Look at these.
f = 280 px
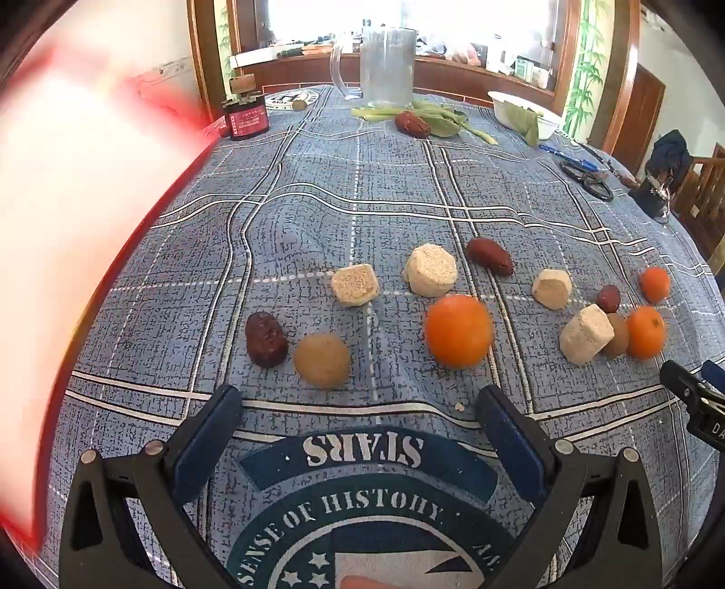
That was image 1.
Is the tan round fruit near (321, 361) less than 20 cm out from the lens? Yes.
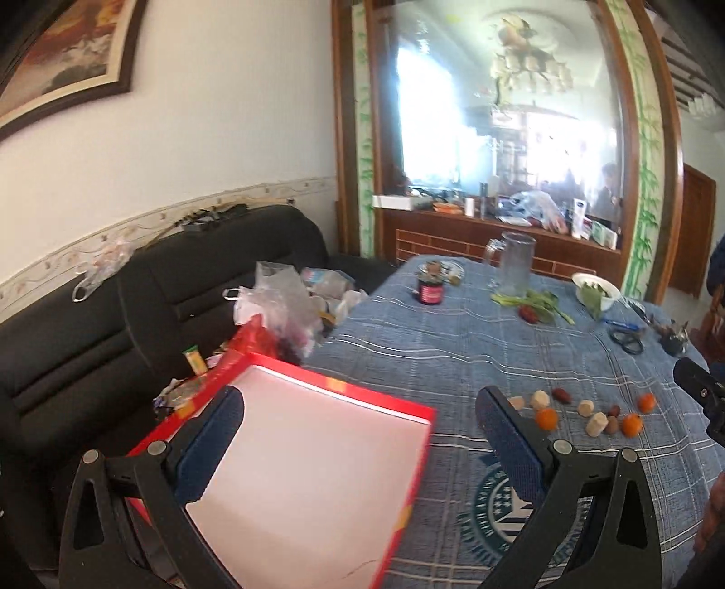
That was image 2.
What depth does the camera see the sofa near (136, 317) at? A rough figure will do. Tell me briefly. Maybe 73 cm.
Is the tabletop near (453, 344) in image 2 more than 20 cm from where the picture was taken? Yes.
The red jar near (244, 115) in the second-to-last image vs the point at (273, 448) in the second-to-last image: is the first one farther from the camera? Yes.
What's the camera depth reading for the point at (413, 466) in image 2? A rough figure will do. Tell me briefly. About 25 cm from the camera.
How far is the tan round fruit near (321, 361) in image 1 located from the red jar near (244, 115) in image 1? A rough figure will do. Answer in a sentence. It's about 34 cm.
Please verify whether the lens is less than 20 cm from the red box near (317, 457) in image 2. No.
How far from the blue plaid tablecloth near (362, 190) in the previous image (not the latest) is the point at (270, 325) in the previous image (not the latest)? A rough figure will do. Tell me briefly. Around 14 cm.
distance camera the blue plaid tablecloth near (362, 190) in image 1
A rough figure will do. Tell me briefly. 21 cm or so.
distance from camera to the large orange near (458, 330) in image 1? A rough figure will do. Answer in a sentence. Its depth is about 11 cm.
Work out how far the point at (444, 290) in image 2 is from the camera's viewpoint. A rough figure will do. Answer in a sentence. It's roughly 64 cm from the lens.
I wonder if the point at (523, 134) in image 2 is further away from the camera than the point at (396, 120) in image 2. No.
